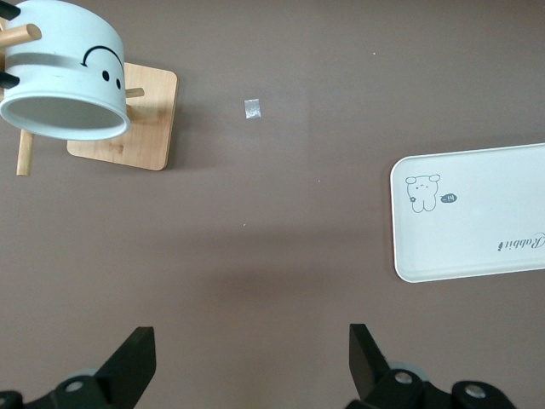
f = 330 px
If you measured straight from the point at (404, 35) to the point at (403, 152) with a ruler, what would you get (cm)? 18.8
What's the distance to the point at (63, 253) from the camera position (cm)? 55.8
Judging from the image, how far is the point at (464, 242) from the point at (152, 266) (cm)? 54.1
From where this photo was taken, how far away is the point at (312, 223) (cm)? 56.1
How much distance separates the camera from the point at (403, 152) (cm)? 55.0
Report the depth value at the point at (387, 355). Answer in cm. 59.2
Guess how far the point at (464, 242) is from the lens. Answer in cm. 56.9
